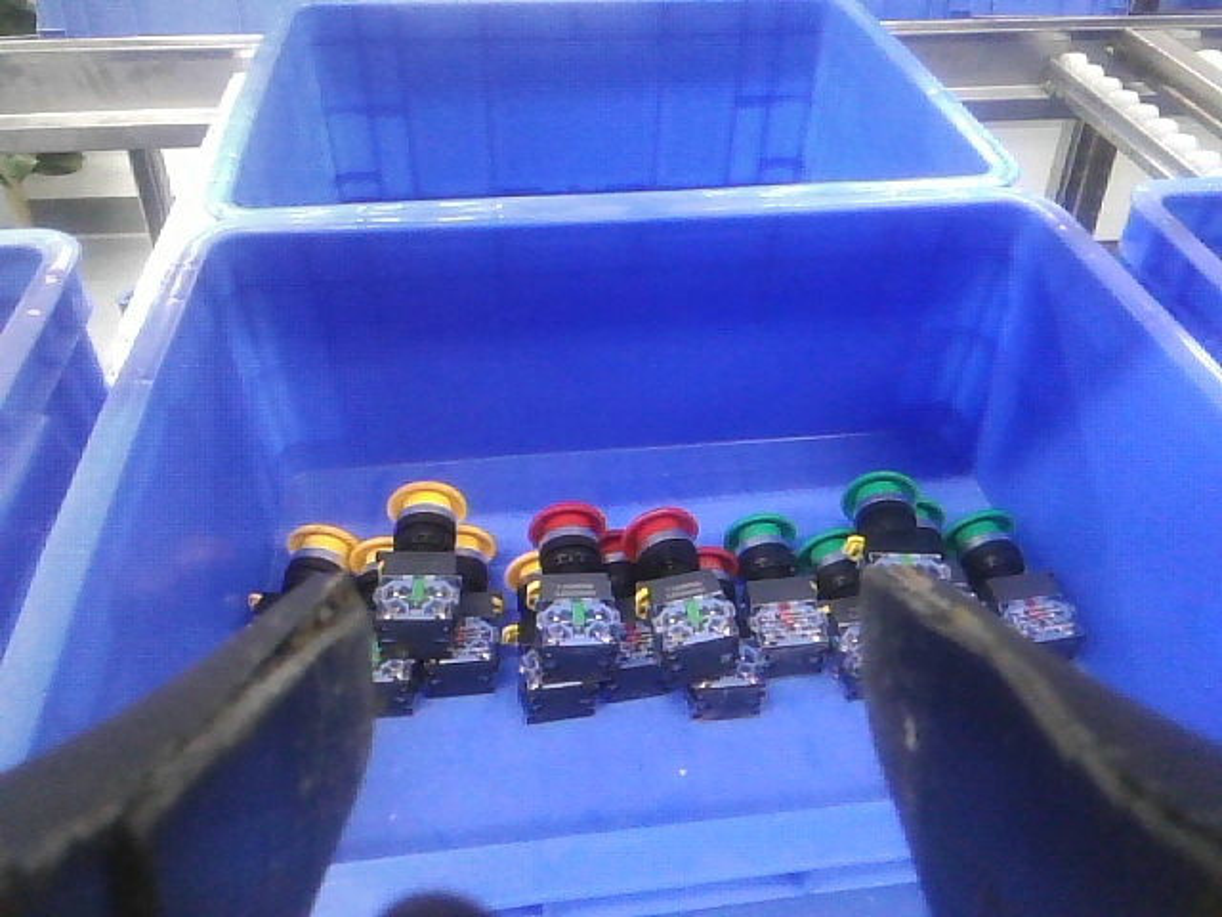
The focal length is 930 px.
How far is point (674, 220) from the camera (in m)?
0.460
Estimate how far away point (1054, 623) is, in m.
0.437
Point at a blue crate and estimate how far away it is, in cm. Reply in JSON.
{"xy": [379, 104], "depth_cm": 72.4}
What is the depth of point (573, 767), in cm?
41.3
